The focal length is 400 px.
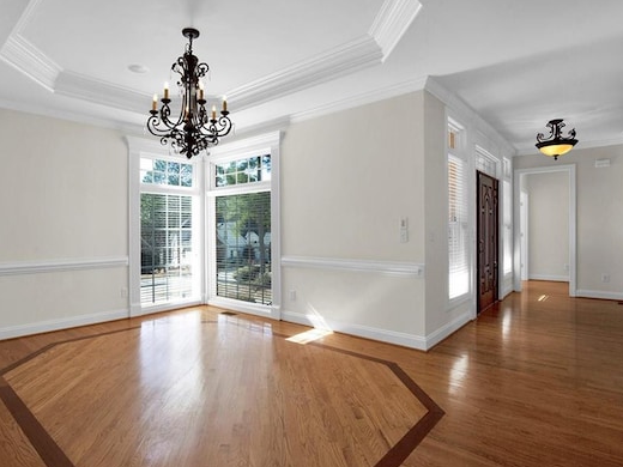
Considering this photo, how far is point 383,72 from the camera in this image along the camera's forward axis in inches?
152

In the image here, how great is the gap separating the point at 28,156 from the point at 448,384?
507 centimetres

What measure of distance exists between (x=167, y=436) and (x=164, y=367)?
123 centimetres

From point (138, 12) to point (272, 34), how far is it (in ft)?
3.54

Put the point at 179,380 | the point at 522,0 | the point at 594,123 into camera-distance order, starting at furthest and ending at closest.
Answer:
the point at 594,123, the point at 179,380, the point at 522,0

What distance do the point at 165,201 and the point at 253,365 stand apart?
3.28m

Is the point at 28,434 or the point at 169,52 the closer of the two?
the point at 28,434

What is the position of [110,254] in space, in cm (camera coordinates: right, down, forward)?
(-275, 29, 524)

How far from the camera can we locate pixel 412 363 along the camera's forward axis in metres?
3.80

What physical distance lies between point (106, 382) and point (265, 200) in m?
3.22

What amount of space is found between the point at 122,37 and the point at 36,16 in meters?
0.64

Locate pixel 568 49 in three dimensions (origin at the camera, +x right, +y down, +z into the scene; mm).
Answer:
(2212, -1591, 3569)

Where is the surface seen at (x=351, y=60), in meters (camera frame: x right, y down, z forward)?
(0.37, -1.64, 3.78)

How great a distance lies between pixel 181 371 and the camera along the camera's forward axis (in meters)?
3.48

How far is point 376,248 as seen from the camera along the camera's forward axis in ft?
14.7

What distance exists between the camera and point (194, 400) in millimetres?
2935

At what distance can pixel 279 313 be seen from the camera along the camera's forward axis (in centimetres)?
545

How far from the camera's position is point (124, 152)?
211 inches

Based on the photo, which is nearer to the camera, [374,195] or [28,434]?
[28,434]

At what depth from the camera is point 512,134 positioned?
6.73 m

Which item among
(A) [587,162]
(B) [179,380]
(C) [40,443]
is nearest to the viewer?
(C) [40,443]

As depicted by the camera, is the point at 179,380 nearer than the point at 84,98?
Yes

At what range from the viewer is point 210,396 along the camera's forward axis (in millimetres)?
3001
